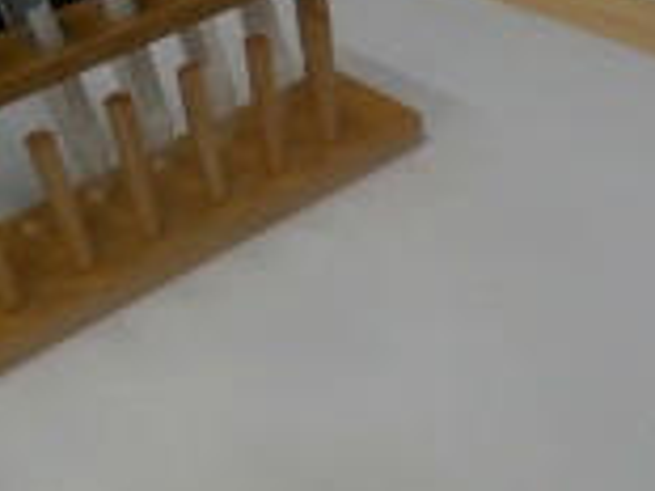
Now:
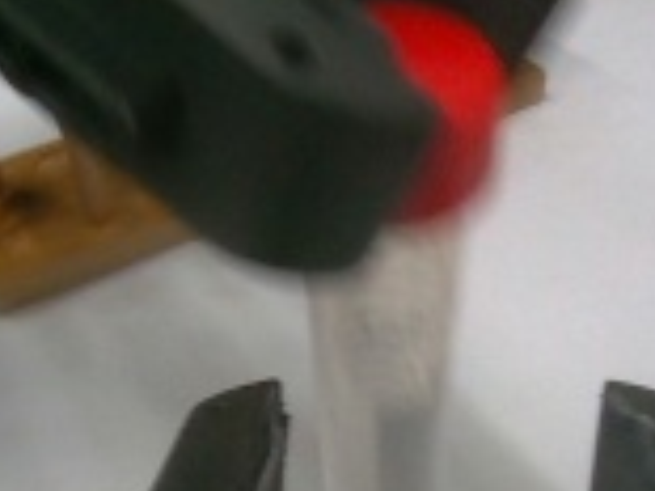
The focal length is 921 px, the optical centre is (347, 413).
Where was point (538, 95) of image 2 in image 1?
[417, 137]
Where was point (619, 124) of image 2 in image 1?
[495, 156]
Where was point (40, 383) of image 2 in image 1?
out of view
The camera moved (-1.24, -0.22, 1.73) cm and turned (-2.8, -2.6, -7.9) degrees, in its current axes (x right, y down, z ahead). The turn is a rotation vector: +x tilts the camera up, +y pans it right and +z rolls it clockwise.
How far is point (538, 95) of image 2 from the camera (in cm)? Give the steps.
In image 1: (417, 137)
Lens distortion: small
With the camera's turn undone = (417, 137) rotated by (2.8, 2.6, 7.9) degrees = (502, 101)
Parallax in x = 502 - 538 = -36 px
Pixels from centre = 502 - 347 = 155 px
Depth = (focal length * move right - pixels from centre * move ahead) / parallax = (921 * (-1.24) - 155 * 1.73) / (-36) = (-1142.04 - 268.15) / (-36) = -1410.19 / (-36) = 39.2 cm
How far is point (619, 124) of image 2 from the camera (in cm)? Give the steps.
In image 1: (495, 156)
Lens distortion: small
With the camera's turn undone = (495, 156) rotated by (2.8, 2.6, 7.9) degrees = (579, 131)
Parallax in x = 579 - 619 = -40 px
Pixels from centre = 579 - 347 = 232 px
Depth = (focal length * move right - pixels from centre * move ahead) / parallax = (921 * (-1.24) - 232 * 1.73) / (-40) = (-1142.04 - 401.36) / (-40) = -1543.4 / (-40) = 38.6 cm
